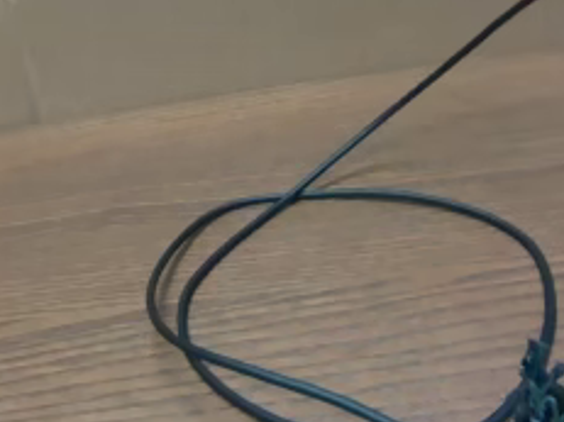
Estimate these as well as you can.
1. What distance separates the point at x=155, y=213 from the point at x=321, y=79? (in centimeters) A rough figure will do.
Approximately 21 cm.
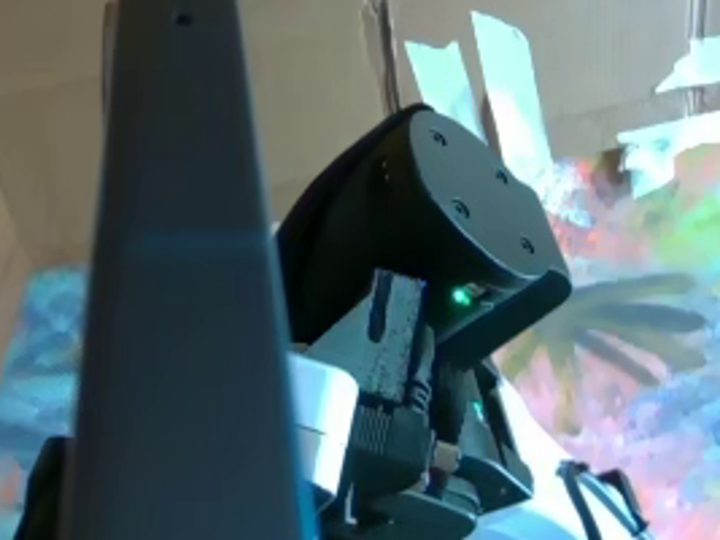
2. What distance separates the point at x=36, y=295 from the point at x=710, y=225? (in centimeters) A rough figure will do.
Approximately 79 cm.
